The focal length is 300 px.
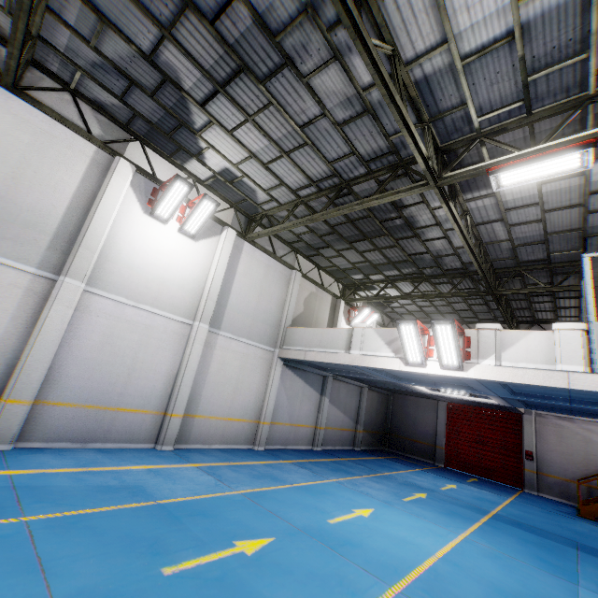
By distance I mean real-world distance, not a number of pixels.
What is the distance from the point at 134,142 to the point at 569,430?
904 inches

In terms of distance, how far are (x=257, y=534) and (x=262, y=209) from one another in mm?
10309

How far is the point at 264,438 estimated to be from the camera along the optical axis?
12398 mm

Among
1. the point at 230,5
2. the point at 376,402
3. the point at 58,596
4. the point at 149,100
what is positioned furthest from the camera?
the point at 376,402

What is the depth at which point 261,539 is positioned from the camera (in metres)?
5.17

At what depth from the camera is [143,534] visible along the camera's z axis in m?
4.59

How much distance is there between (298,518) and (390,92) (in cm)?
869

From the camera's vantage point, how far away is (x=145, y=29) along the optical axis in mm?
6438

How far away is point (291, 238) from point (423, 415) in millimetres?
14743

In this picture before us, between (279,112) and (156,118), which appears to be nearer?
(279,112)

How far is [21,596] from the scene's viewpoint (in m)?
3.06

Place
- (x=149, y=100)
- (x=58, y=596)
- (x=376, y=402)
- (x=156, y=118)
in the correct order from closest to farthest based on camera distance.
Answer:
(x=58, y=596), (x=149, y=100), (x=156, y=118), (x=376, y=402)

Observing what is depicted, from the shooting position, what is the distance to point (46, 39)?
7098mm

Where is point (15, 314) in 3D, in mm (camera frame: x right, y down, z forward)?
(-6772, 368, 7141)

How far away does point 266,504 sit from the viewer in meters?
6.78

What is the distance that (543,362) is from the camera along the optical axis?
7.43 m

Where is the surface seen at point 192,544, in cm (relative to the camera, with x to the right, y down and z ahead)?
(-165, 378, 461)

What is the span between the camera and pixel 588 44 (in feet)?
17.1

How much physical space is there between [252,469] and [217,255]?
24.2 ft

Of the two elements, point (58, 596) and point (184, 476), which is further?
point (184, 476)

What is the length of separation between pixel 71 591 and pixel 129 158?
1007cm

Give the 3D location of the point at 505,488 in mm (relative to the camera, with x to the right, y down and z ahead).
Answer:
(10545, 9641, 15234)

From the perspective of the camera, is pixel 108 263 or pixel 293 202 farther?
pixel 293 202
